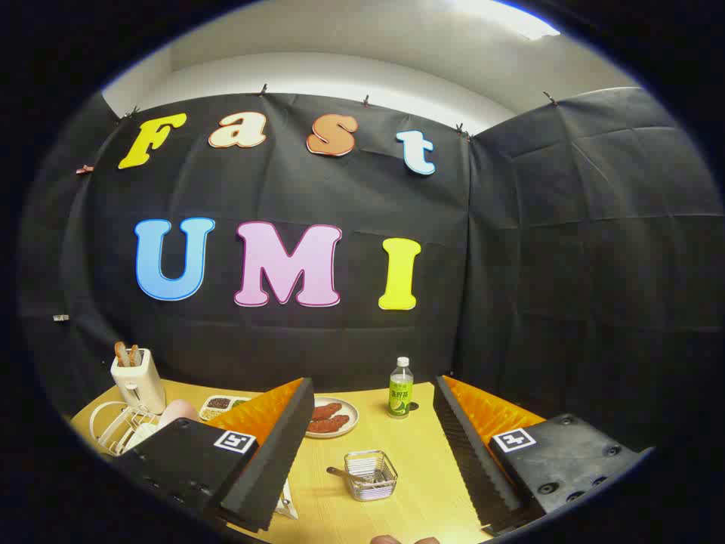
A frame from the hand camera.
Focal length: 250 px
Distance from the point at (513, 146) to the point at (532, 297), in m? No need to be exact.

Approx. 0.76 m.

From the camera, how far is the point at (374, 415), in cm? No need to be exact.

Approx. 58 cm.

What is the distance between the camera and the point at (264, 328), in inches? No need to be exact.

Approx. 29 in.

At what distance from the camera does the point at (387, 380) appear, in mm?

Approx. 874 mm.

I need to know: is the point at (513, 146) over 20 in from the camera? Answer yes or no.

Yes.

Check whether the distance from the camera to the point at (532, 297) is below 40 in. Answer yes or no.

Yes.

